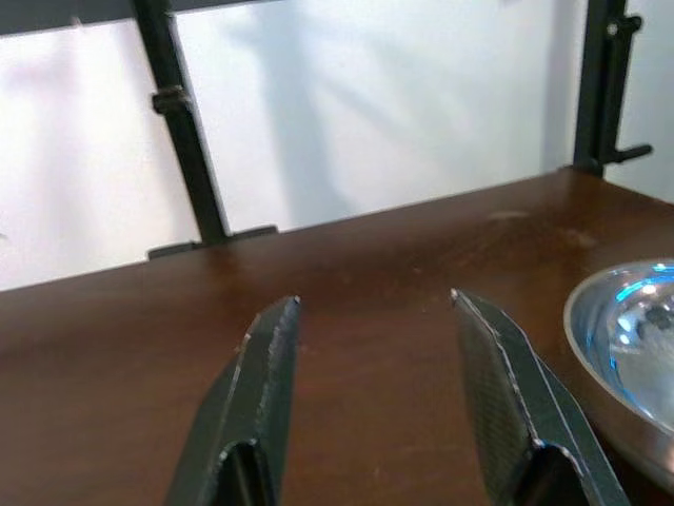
Order the surface at 260,74 and the surface at 586,388 by distance to the camera: which is closest?
=> the surface at 586,388
Find the distance between the surface at 533,435 and the camera. Round it. Say it as you would aloud.
=> seven centimetres
The surface at 179,60 — depth? Round it. Say it as you would aloud.
=> sixty-seven centimetres
